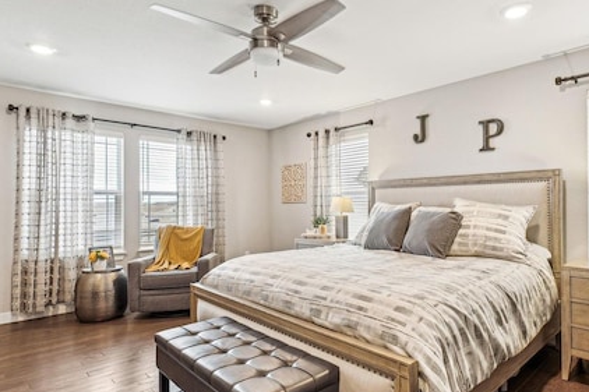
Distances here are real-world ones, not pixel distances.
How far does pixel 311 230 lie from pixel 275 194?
1.30 metres

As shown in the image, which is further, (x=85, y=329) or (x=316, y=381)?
(x=85, y=329)

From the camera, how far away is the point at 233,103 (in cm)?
491

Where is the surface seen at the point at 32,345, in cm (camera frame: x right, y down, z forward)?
(-227, 133, 363)

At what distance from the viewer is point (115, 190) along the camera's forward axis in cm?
511

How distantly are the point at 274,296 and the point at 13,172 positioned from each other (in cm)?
368

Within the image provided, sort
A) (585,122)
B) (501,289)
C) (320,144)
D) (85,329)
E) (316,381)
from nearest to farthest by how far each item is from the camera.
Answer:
(316,381), (501,289), (585,122), (85,329), (320,144)

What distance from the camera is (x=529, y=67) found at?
322cm

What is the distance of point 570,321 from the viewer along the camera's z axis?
2.30 m

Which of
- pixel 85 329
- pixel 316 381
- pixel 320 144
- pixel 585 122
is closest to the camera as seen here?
pixel 316 381

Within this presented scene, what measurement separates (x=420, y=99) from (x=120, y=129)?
3.68 m

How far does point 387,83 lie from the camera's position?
393cm

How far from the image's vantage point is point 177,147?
553 cm

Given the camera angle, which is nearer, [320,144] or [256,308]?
[256,308]

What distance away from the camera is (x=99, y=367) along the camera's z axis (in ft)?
10.0

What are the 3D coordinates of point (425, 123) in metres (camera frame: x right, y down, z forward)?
(1.45, -0.79, 4.08)

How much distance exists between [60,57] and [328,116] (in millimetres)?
2994

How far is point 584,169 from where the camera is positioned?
9.33 ft

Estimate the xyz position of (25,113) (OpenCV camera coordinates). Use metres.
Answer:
(-2.79, -0.85, 4.53)

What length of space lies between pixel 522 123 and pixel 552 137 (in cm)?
29

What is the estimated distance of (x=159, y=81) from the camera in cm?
414

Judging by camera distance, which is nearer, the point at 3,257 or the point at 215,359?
the point at 215,359

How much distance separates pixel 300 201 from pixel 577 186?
3.64 metres
